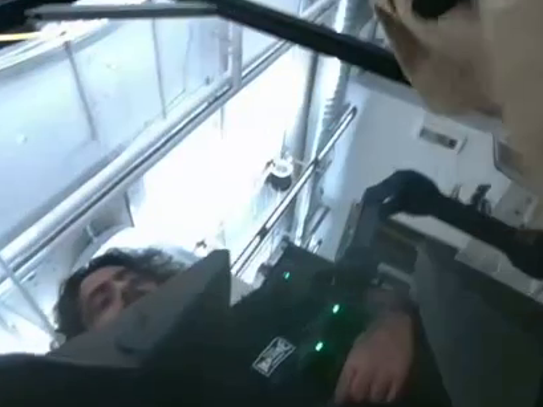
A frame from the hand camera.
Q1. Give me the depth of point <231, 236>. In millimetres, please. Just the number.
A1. 4814

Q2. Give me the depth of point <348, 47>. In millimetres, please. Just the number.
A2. 664

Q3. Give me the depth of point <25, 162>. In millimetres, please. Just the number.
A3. 2621

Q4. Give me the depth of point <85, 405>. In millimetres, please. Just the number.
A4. 43

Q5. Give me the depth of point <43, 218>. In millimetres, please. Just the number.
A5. 2787

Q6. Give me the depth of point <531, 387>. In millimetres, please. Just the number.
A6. 64

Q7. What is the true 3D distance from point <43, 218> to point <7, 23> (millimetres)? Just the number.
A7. 2395

